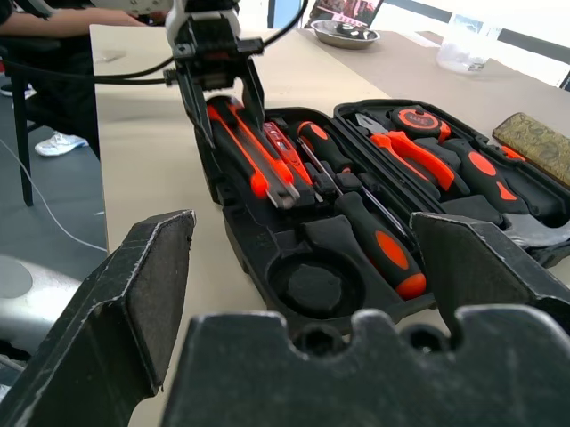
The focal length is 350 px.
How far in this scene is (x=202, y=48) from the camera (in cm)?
26.1

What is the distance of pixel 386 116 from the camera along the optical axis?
39.9 cm

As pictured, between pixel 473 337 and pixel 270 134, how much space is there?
0.935ft

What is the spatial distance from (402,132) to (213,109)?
185mm

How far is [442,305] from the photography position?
8.7cm

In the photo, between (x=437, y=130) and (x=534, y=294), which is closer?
(x=534, y=294)

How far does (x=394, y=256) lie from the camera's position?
0.220 metres

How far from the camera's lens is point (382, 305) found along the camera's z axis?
19.4 centimetres

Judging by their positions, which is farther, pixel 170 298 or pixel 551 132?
pixel 551 132

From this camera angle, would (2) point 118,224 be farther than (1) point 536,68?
No

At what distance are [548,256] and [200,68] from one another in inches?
11.22

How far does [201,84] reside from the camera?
11.23 inches

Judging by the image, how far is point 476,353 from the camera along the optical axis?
45mm

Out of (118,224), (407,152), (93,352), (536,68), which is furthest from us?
(536,68)

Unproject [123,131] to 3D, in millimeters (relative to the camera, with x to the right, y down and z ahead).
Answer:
(-159, -77, 347)

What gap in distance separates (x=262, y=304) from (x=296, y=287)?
0.026m

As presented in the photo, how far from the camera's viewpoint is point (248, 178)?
0.823ft

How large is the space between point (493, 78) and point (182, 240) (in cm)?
73.0

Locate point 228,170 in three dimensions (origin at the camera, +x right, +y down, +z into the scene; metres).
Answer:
(-0.041, -0.029, 0.262)

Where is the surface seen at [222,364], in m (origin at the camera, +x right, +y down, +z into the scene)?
(-0.008, 0.019, 0.043)

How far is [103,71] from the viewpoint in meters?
0.455

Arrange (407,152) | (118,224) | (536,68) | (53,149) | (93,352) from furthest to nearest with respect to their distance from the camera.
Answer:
(53,149)
(536,68)
(407,152)
(118,224)
(93,352)

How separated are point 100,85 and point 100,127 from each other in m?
0.105
